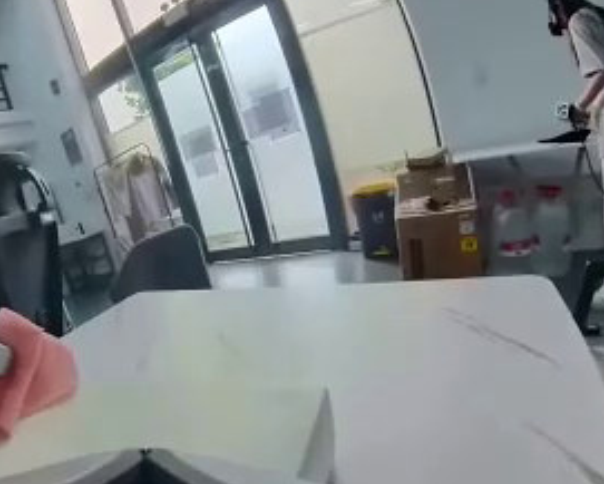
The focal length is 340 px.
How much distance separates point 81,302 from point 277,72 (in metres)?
3.098

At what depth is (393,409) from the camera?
0.820 ft

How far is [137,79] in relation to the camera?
10.054 ft

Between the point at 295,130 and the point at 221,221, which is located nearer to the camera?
the point at 295,130

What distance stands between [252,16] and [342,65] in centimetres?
87.0

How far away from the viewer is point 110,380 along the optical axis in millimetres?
321

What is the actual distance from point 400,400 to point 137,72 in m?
3.716

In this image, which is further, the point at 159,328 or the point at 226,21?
the point at 226,21

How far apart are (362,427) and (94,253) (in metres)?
4.124

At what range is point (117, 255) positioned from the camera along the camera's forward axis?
3.501 meters

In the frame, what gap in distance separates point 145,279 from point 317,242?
224.4cm

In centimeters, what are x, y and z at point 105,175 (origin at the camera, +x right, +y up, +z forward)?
(-204.3, 79.7, 321.1)

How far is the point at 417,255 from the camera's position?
2.088 m

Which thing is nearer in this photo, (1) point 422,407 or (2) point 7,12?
(1) point 422,407

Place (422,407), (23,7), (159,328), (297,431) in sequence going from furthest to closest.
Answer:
(23,7)
(159,328)
(422,407)
(297,431)

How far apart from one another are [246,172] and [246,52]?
1077 mm

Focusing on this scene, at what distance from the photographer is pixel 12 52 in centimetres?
295.2

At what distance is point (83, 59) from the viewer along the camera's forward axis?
314.3 centimetres

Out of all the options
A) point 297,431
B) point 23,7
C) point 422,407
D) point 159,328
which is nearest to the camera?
point 297,431

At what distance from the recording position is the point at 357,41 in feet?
8.684

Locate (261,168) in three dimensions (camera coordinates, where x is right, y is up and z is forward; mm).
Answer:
(-341, 675, 3149)

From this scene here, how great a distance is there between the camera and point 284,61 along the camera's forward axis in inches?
110.51

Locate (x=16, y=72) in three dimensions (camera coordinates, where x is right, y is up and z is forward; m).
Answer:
(-3.318, 2.382, 3.032)
